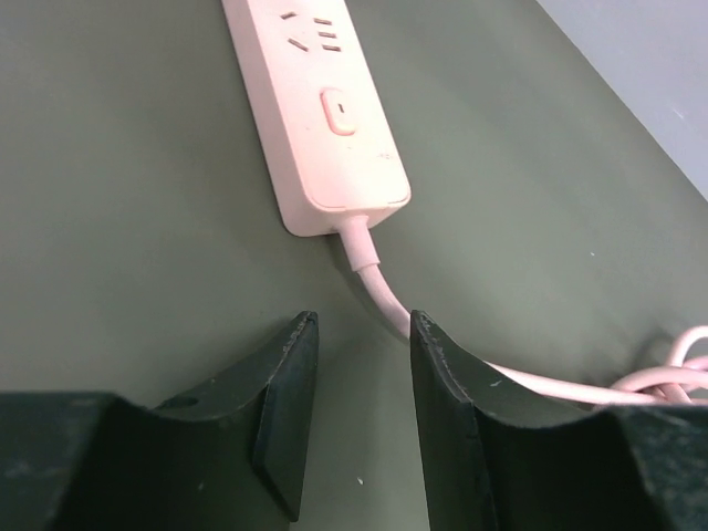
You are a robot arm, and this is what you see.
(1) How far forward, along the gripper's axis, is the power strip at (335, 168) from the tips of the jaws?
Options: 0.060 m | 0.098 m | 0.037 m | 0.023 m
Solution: 0.037 m
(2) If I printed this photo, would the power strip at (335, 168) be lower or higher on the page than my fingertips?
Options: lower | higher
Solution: higher
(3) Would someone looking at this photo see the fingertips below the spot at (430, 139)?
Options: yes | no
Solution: yes
